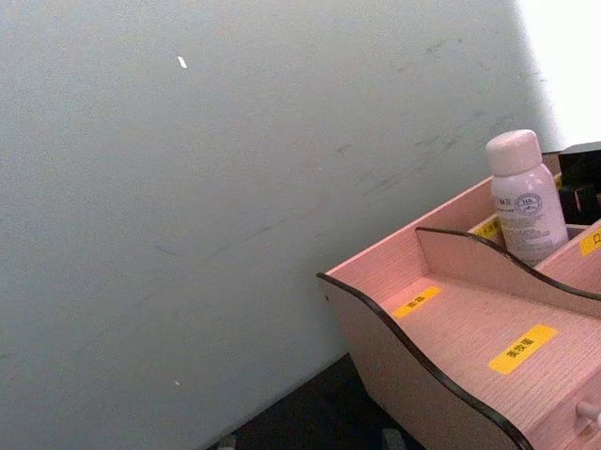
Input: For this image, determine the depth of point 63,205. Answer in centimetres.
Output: 31.7 centimetres
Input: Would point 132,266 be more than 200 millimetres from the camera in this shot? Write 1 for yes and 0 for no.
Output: 1
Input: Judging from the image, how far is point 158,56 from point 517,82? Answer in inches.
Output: 16.4 inches
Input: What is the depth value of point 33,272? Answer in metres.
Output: 0.321 metres
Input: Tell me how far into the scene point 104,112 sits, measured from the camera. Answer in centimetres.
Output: 31.3 centimetres
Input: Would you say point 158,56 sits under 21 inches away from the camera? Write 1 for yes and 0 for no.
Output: 1
